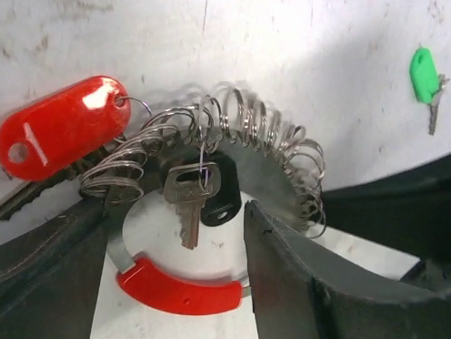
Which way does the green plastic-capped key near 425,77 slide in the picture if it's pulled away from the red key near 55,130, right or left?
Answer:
right
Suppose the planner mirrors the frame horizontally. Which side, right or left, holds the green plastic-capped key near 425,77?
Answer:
left
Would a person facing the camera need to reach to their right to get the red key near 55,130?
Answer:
yes
